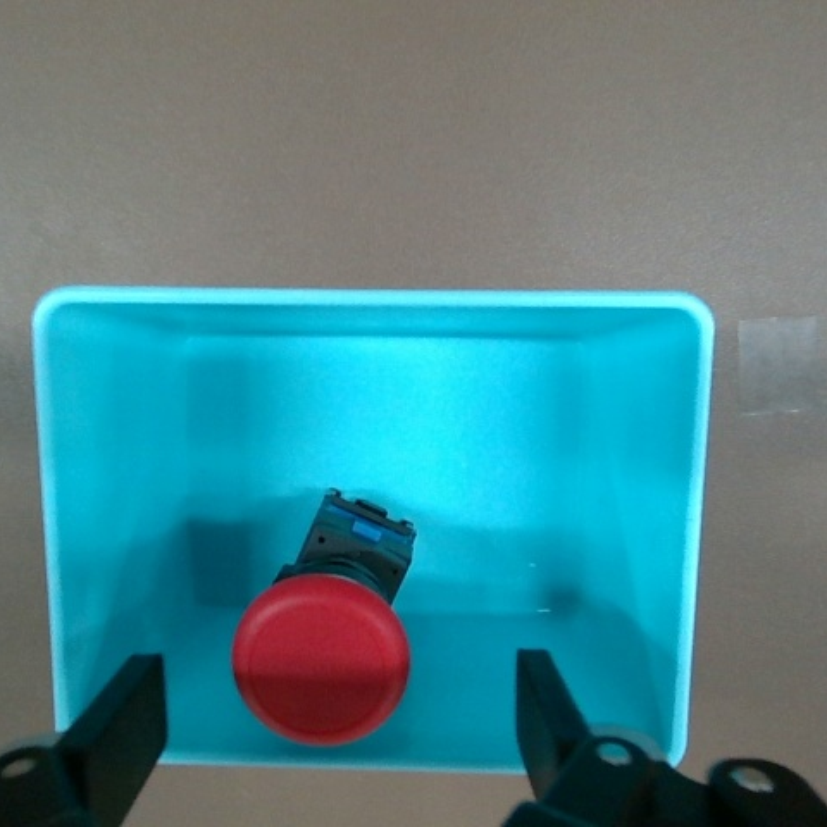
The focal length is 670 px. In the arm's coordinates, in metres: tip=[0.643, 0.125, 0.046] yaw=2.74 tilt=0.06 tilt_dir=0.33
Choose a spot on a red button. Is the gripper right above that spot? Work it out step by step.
Red button: pixel (321, 659)
Where the gripper would land: (342, 673)
Gap right in the image ≈ -0.001 m
Gap up in the image ≈ 0.016 m
Image right, in the arm's axes = (cos(yaw), sin(yaw)) = (cos(2.74), sin(2.74)) = (-0.920, 0.391)
Image up, in the arm's axes = (-sin(yaw), cos(yaw)) = (-0.391, -0.920)
Move = gap right * image right + gap up * image up = -0.001 * (-0.920, 0.391) + 0.016 * (-0.391, -0.920) = (-0.005, -0.015) m
Goal = tip + move = (0.643, 0.125) + (-0.005, -0.015) = (0.638, 0.110) m
Length of the move = sqrt((-0.005)^2 + (-0.015)^2) = 0.016 m
Lined up (within 0.02 m)? 0.016 < 0.02, so yes
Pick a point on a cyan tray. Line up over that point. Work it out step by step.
Cyan tray: pixel (104, 448)
Where the gripper would land: (342, 673)
Gap right in the image ≈ -0.057 m
Gap up in the image ≈ 0.056 m
Image right, in the arm's axes = (cos(yaw), sin(yaw)) = (cos(2.74), sin(2.74)) = (-0.920, 0.391)
Image up, in the arm's axes = (-sin(yaw), cos(yaw)) = (-0.391, -0.920)
Move = gap right * image right + gap up * image up = -0.057 * (-0.920, 0.391) + 0.056 * (-0.391, -0.920) = (0.031, -0.074) m
Goal = tip + move = (0.643, 0.125) + (0.031, -0.074) = (0.674, 0.051) m
Length of the move = sqrt(0.031^2 + (-0.074)^2) = 0.080 m
Lined up already (within 0.02 m)? 0.080 >= 0.02, so no
